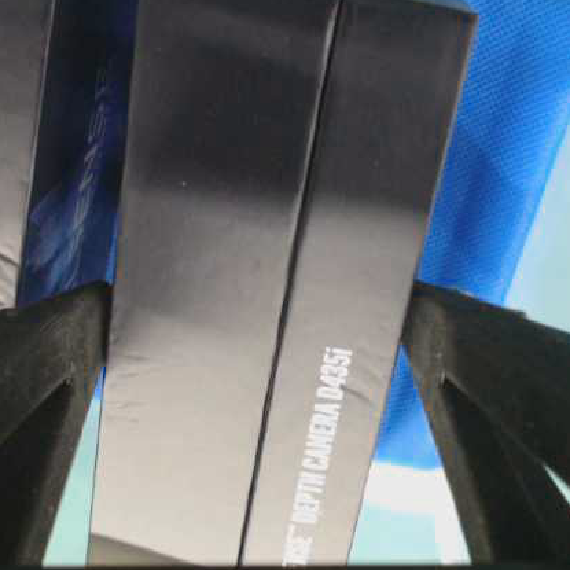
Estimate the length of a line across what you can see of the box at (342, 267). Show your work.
True size: about 1.9 cm
Edge pixels: (297, 258), (411, 282)
Size in pixels = sqrt((411 - 297)^2 + (282 - 258)^2) = 116 px
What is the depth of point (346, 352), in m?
0.149
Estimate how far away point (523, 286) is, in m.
0.230
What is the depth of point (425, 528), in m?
0.263
